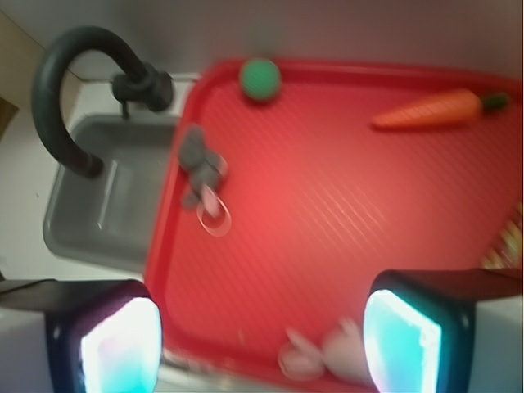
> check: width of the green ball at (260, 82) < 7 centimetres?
Yes.
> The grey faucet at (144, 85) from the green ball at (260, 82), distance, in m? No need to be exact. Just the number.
0.13
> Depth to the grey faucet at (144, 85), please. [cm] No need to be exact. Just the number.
31
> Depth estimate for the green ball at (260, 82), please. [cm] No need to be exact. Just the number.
29
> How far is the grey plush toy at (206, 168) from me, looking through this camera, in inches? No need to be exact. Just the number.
11
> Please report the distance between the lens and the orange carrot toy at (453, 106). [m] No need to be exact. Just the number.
0.25
